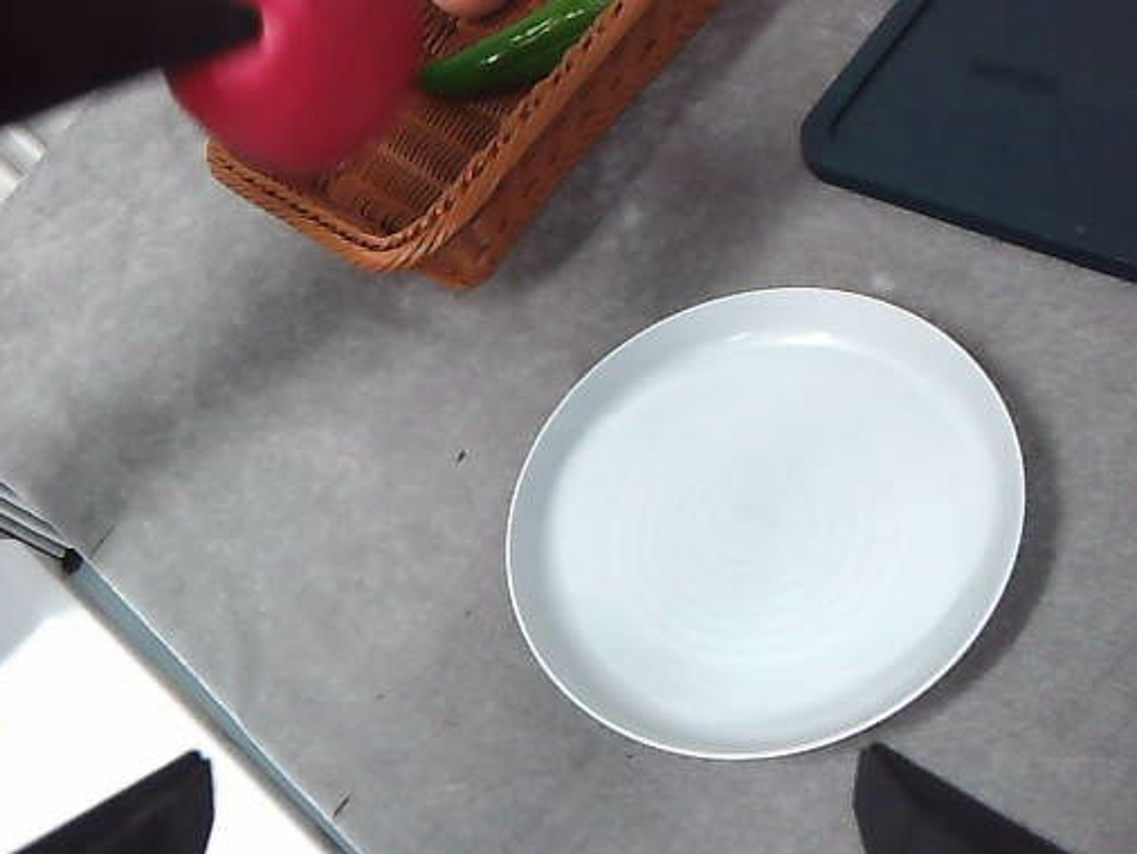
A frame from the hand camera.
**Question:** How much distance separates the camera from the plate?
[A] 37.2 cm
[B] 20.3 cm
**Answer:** A

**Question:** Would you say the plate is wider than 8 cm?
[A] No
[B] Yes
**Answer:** B

